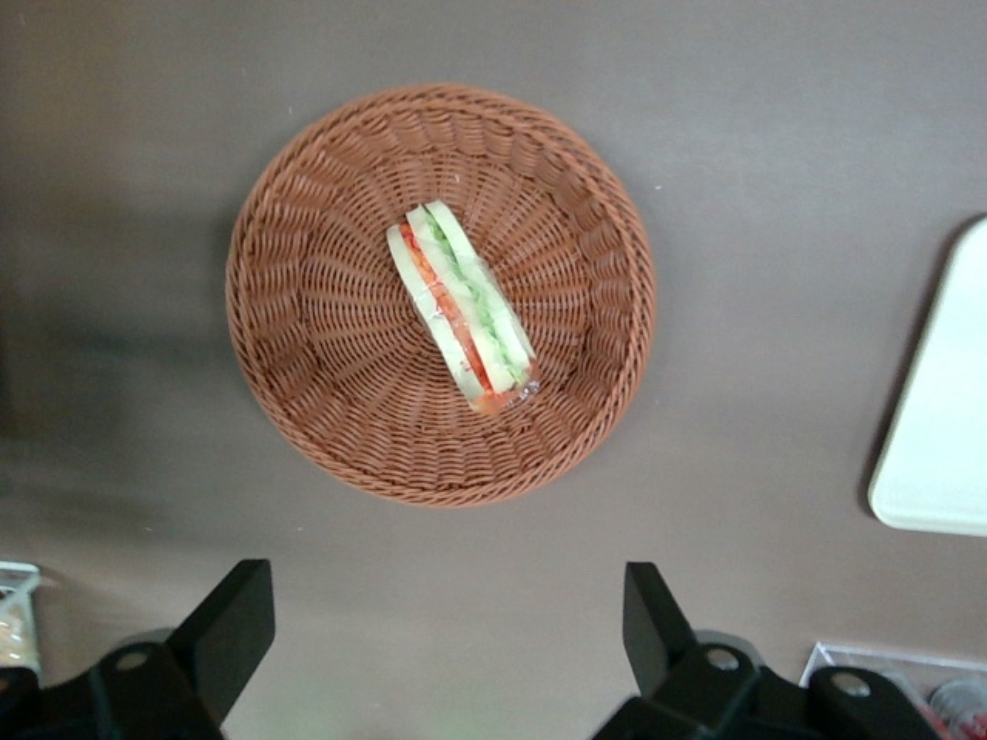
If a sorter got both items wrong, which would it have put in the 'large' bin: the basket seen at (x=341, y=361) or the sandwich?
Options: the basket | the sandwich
the sandwich

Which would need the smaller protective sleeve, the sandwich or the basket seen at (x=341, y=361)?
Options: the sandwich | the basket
the sandwich

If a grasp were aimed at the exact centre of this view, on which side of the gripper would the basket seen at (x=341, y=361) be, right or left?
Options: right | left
left

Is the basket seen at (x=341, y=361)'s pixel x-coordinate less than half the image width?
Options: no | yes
yes

